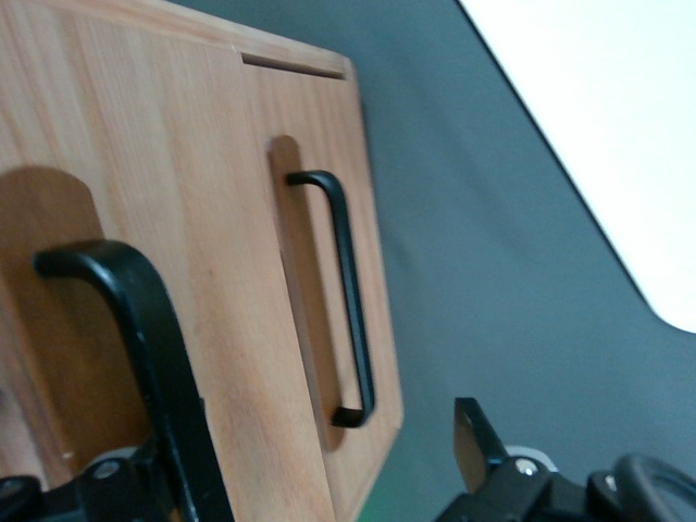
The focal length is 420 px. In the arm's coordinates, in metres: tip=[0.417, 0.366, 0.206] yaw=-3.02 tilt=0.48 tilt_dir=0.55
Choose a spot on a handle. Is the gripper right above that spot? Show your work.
Handle: pixel (132, 287)
Where the gripper would land: (456, 245)
Gap right in the picture ≈ -0.024 m
Gap up in the picture ≈ 0.062 m, after correcting for the viewing angle (in raw pixels, the point is below the landing spot)
Picture right, in the arm's axes = (cos(yaw), sin(yaw)) = (cos(-3.02), sin(-3.02)) = (-0.993, -0.121)
Picture up, in the arm's axes = (-sin(yaw), cos(yaw)) = (0.121, -0.993)
Move = gap right × picture right + gap up × picture up = -0.024 × (-0.993, -0.121) + 0.062 × (0.121, -0.993) = (0.031, -0.059) m
Goal = tip + move = (0.417, 0.366) + (0.031, -0.059) = (0.448, 0.307) m
Distance to move = √(0.031² + (-0.059)²) = 0.067 m
Lined up (within 0.02 m)? 0.067 ≥ 0.02, so no
